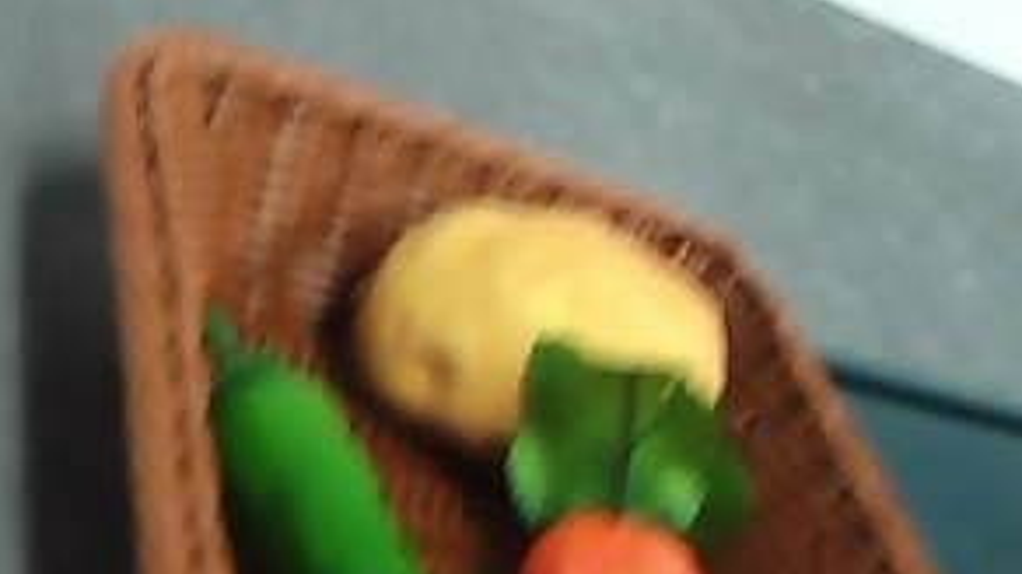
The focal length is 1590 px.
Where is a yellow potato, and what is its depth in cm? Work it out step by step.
Pixel: (484, 281)
Edge pixels: (358, 348), (687, 279)
Span in pixels = sqrt((687 - 358)**2 + (348 - 279)**2) = 336 px
Physical span ~ 8.3 cm
Distance = focal length * physical span / span in pixels = 1590 * 8.3 / 336 = 39.3 cm
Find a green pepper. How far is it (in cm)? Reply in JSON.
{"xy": [313, 519], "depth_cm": 30.4}
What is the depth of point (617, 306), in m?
0.36
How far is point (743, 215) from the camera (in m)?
0.62
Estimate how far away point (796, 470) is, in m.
0.39
